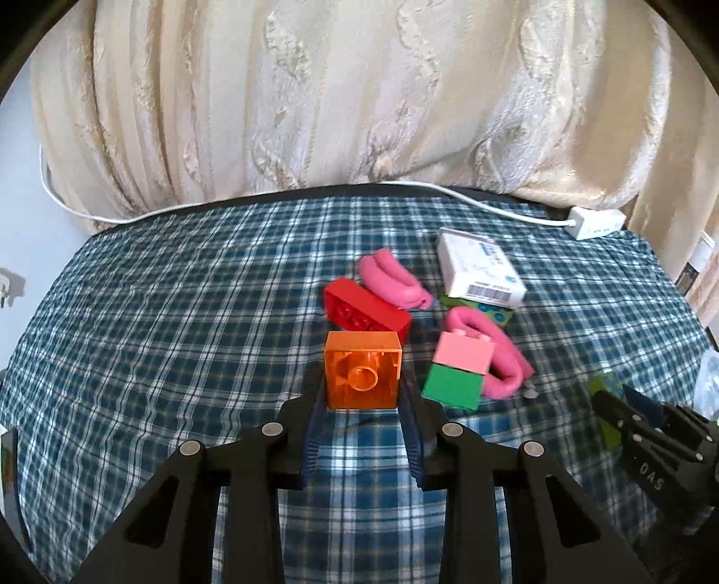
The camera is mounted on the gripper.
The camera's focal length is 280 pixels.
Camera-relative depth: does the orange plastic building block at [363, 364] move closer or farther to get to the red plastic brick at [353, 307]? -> farther
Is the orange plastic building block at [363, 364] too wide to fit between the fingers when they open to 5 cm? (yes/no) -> No.
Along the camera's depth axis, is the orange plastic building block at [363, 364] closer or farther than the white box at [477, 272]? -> closer
